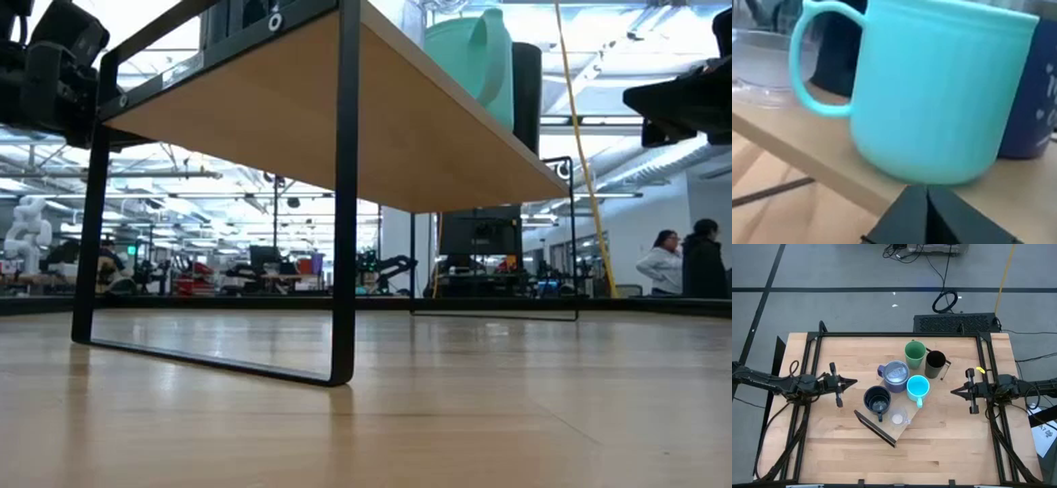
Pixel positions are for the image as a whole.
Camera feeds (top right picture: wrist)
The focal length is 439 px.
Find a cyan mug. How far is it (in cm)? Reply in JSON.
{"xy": [939, 84], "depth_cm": 19.5}
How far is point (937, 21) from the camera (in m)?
0.19
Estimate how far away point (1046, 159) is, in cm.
29.8
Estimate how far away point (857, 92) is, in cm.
22.5
